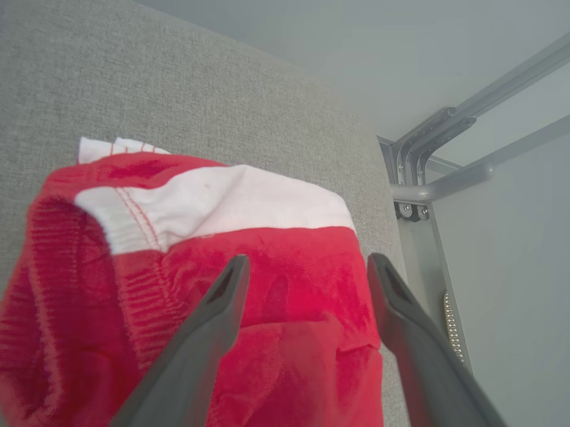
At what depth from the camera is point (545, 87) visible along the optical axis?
481 millimetres

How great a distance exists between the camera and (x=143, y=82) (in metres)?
0.167

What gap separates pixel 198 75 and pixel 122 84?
0.152 feet

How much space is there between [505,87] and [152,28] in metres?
0.593

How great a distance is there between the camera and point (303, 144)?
8.30 inches

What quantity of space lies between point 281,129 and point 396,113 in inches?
20.50

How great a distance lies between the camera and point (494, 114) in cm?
56.5

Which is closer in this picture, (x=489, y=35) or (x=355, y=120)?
(x=355, y=120)

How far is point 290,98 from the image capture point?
22.4 cm

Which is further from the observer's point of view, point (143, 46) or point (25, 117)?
point (143, 46)

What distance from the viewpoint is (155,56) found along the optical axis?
0.586 feet

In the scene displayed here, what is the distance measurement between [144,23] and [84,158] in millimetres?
108

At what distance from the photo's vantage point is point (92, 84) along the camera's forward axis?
0.500ft

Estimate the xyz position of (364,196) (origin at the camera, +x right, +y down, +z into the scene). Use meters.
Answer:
(0.062, -0.013, 0.225)

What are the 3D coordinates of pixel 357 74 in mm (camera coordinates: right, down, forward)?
(135, -260, 539)

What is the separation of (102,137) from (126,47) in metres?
0.065

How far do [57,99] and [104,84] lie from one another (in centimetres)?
2.4

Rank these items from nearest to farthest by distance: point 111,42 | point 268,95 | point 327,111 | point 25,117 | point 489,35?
1. point 25,117
2. point 111,42
3. point 268,95
4. point 327,111
5. point 489,35

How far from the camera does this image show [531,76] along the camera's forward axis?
478 mm

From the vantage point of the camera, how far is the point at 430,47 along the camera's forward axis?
471 mm

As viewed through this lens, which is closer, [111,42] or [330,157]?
[111,42]

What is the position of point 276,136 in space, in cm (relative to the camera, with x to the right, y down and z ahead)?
(-0.5, -5.3, 20.1)

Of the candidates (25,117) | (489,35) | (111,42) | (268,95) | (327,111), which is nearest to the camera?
(25,117)
